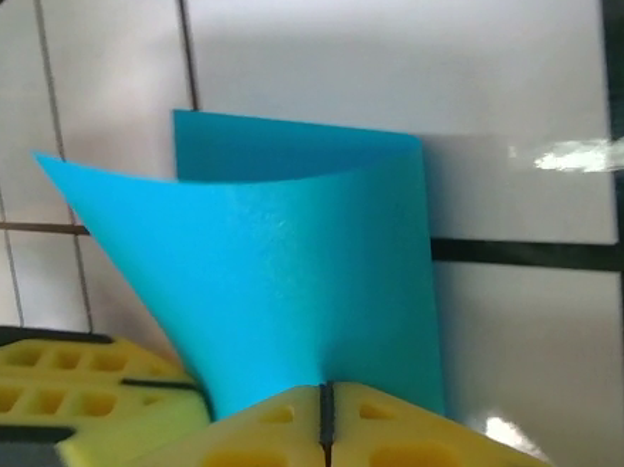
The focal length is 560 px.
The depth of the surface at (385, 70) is 9.6 cm.
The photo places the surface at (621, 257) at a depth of 7.4 cm.
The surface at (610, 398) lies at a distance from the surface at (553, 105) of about 4.2 cm.
